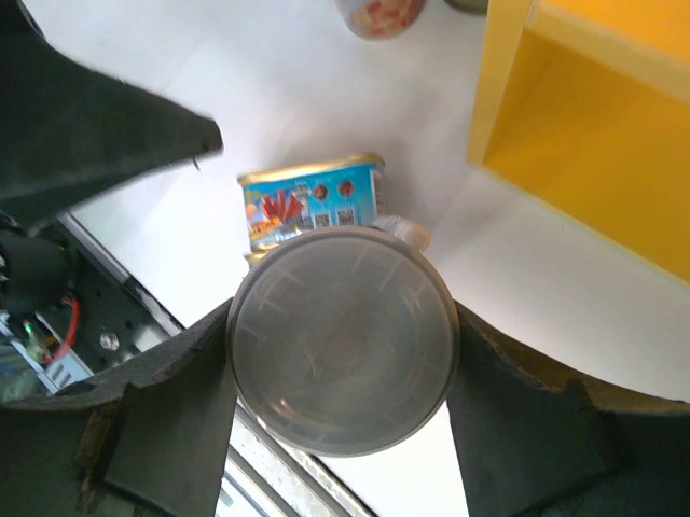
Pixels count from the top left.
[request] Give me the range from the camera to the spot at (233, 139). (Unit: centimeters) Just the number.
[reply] 34
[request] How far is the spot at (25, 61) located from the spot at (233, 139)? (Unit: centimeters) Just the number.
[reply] 19
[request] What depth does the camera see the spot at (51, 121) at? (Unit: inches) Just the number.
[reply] 6
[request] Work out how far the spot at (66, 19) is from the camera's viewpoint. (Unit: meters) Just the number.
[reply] 0.38
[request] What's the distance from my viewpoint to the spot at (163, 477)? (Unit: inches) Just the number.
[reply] 3
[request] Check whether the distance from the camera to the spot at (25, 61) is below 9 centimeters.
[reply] nope
